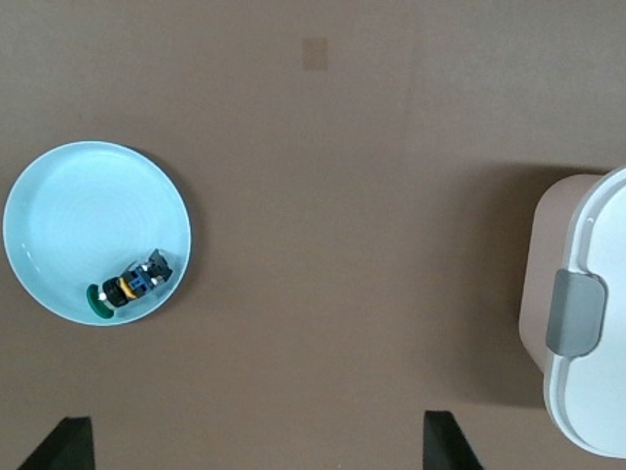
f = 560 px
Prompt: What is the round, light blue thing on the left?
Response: It is a plate.

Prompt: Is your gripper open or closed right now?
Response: It is open.

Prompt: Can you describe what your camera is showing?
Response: A light blue plate with a small multicoloured object on it sits on a brown surface, with a pale container with a white lid and grey clasp at the right and two dark gripper fingers at the bottom edge.

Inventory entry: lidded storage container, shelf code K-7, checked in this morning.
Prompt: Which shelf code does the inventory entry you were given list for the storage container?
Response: Shelf code K-7.

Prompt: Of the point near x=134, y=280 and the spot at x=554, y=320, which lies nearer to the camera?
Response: The spot at x=554, y=320

